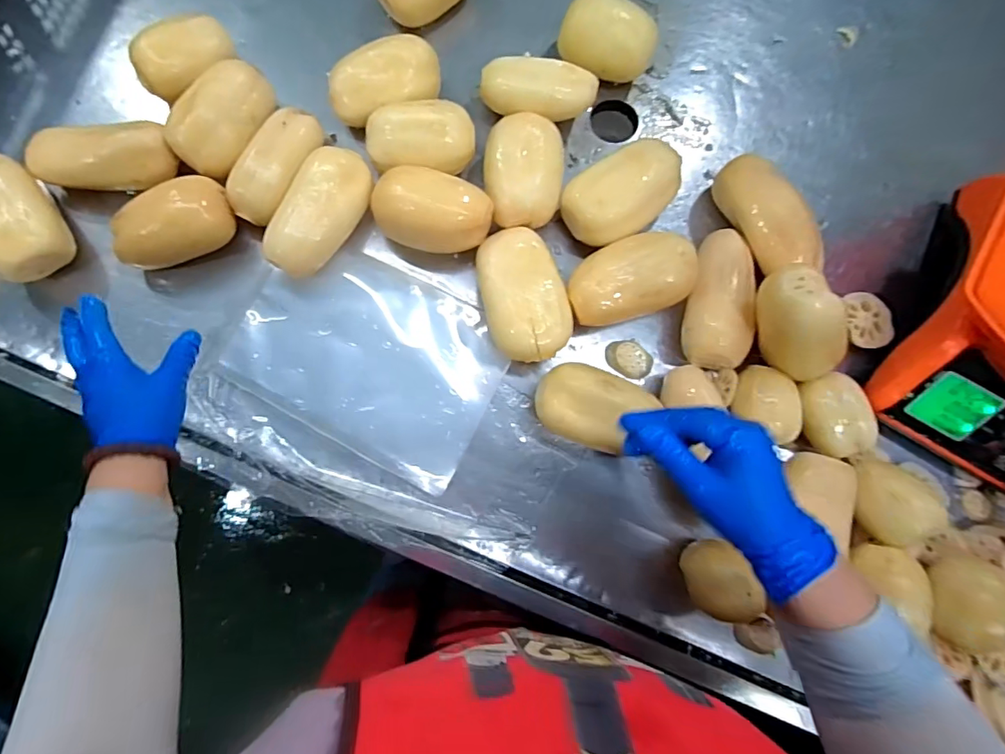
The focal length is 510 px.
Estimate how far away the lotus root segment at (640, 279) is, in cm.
52.4
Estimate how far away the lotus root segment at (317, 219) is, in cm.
56.2
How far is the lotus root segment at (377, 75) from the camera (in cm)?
59.5
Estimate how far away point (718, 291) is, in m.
0.512
